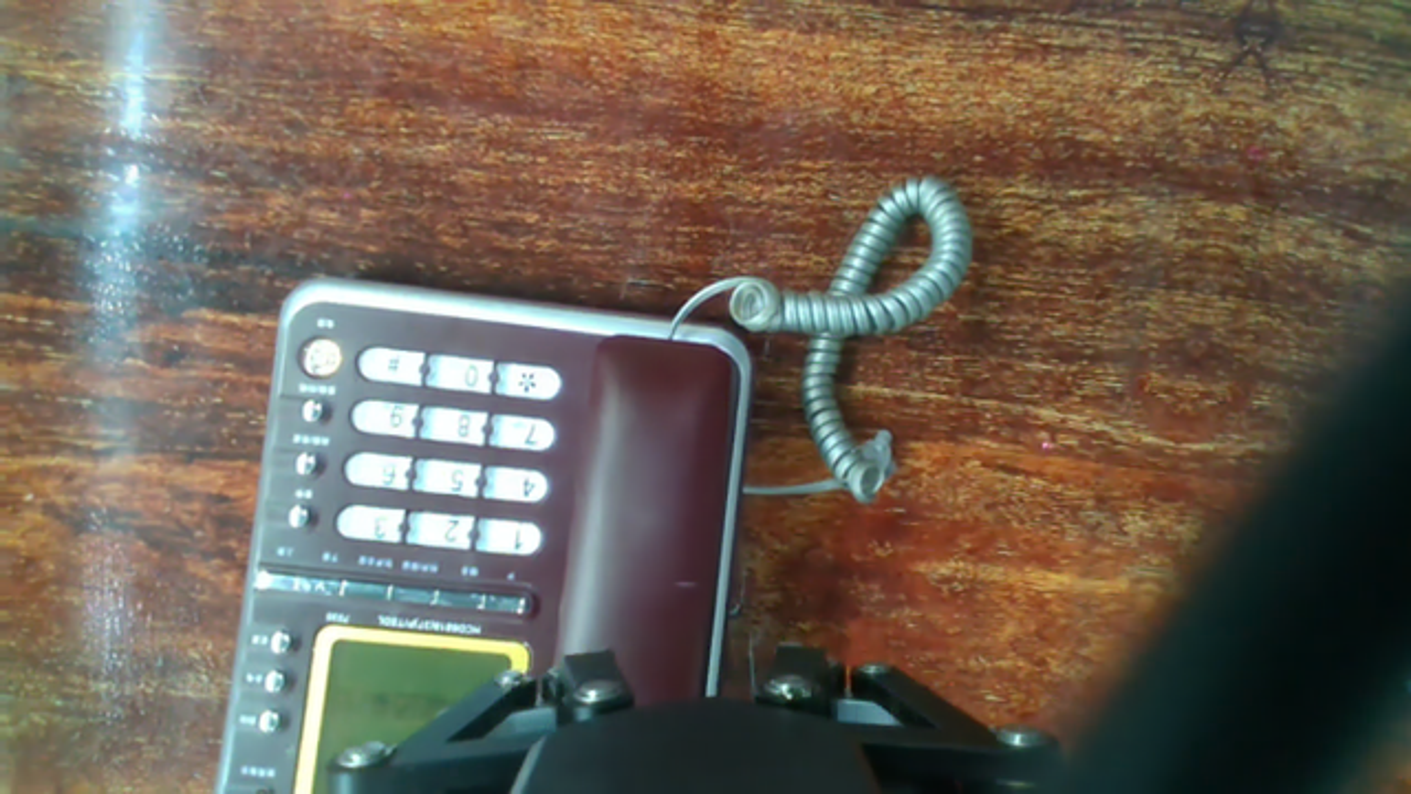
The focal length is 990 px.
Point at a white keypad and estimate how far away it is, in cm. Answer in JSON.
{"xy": [384, 417], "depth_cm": 34.2}
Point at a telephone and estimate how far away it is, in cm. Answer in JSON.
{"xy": [501, 488], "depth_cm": 34.4}
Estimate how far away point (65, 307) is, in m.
0.367
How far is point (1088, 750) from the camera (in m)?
0.409
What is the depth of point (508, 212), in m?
0.367
